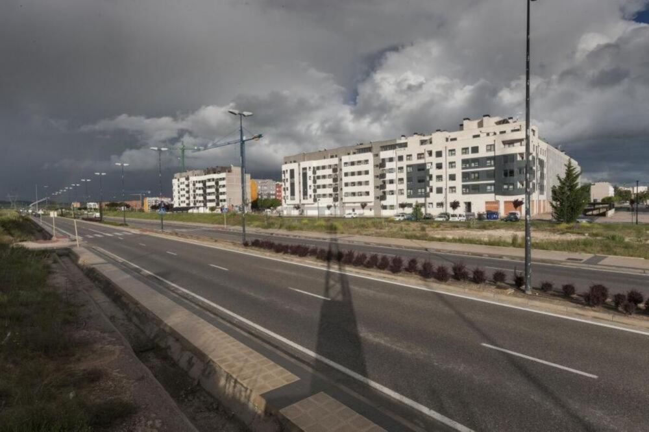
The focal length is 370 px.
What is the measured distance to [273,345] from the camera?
8.04 meters

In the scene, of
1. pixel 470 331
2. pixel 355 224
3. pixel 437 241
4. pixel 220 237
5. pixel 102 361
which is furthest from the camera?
pixel 355 224

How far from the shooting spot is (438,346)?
778 cm

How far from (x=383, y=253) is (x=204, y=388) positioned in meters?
17.9

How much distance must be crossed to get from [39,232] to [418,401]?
61921mm

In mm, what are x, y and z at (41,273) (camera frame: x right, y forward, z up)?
(-11856, 15578, -2409)

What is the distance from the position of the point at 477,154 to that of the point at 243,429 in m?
82.3

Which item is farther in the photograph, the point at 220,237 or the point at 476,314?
the point at 220,237

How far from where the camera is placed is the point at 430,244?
2802cm

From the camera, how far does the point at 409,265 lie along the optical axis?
1573 centimetres

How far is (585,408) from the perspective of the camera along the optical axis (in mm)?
5371

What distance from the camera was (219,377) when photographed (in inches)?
251

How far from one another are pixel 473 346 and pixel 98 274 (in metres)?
16.8

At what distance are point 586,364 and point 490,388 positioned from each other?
229 cm

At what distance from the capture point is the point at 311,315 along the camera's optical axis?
1012 cm

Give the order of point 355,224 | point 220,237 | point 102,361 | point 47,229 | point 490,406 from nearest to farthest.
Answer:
point 490,406
point 102,361
point 220,237
point 355,224
point 47,229

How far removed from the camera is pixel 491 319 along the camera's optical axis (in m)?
9.54

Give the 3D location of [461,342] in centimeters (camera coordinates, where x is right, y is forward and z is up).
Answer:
(293, 796, -272)

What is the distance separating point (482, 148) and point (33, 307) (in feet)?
266

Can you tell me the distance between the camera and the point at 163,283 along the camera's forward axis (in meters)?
15.1

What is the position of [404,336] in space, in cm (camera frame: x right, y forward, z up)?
(181, 837, -273)

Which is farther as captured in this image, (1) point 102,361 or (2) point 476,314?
(2) point 476,314

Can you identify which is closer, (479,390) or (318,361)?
(479,390)
